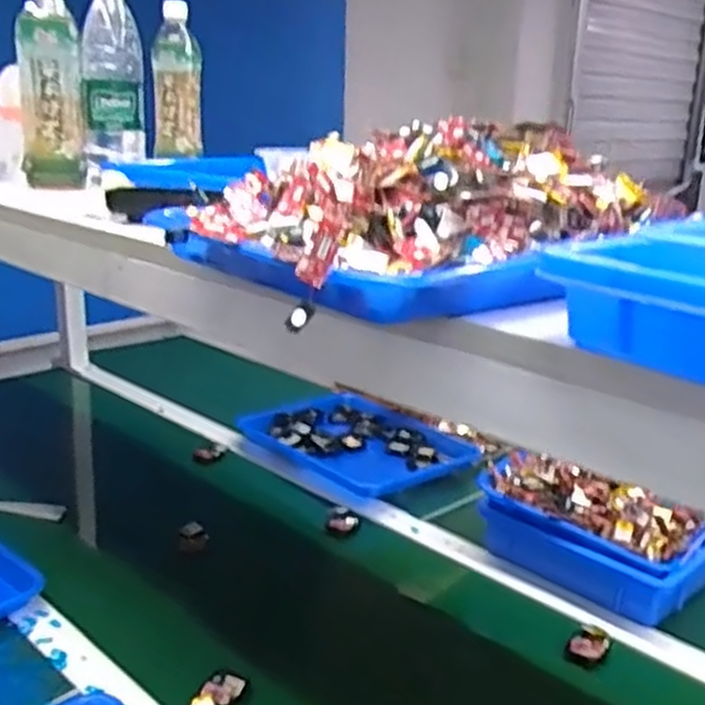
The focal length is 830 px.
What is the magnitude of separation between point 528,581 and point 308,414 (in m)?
0.47

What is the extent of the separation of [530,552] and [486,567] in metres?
0.06

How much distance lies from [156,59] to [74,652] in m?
0.70

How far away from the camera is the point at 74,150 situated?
0.87 metres

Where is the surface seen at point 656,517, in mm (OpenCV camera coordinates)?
(329, 178, 886)

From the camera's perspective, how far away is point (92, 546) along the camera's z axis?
1.66 metres

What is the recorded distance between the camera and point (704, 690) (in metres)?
0.75

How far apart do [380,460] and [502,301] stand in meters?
0.79

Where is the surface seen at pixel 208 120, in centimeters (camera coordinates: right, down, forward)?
(-35.6, -57.4, 206.8)

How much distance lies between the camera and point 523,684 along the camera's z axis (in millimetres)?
822

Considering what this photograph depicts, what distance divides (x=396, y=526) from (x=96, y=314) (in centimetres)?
99.5

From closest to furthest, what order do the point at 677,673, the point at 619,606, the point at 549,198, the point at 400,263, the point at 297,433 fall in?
the point at 400,263 → the point at 549,198 → the point at 677,673 → the point at 619,606 → the point at 297,433

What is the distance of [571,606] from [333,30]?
1801 millimetres

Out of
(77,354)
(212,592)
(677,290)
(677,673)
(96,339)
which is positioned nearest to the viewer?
(677,290)

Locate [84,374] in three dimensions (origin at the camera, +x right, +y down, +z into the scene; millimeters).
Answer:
(-481, 41, 1497)

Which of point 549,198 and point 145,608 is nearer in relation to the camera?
point 549,198

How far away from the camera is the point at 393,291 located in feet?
1.24

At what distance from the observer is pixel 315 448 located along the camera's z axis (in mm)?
1187

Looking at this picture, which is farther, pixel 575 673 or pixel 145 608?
pixel 145 608

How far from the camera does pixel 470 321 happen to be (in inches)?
15.66

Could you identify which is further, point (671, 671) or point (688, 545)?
point (688, 545)

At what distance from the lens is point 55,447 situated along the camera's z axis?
1537 millimetres

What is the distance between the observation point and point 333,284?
0.38m
